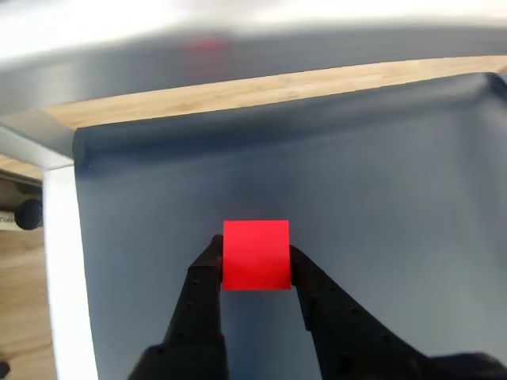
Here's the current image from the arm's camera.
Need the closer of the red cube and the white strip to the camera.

The red cube

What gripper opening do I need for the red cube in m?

0.038 m

